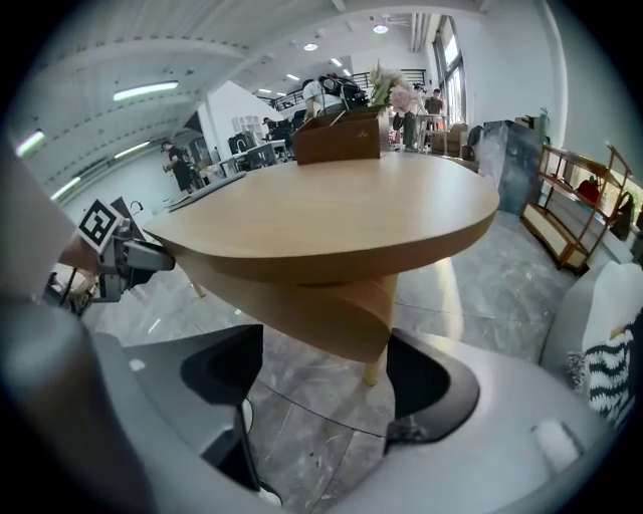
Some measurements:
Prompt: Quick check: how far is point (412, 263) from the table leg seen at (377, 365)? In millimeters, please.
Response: 292 millimeters.

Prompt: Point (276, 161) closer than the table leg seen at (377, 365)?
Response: No.

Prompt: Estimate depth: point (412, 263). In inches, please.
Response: 2.1 inches.

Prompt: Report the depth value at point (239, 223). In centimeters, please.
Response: 8.7 centimeters.

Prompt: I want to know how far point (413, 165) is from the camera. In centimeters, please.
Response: 16.2 centimeters.

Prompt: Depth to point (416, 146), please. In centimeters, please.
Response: 246.4 centimeters.

